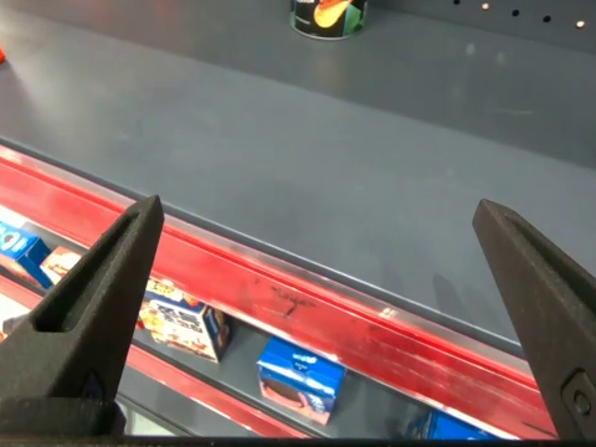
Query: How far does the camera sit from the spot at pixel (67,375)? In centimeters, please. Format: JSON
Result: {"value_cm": 6.7}
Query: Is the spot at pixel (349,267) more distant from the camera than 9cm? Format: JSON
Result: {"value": true}
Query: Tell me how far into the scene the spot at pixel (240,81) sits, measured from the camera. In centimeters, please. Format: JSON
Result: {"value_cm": 27.3}
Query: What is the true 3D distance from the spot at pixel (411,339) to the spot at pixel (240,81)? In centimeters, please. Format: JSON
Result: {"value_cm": 19.6}
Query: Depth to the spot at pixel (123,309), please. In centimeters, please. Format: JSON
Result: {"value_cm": 9.1}
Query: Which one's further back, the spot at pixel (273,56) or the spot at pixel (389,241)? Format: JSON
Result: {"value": "spot at pixel (273,56)"}
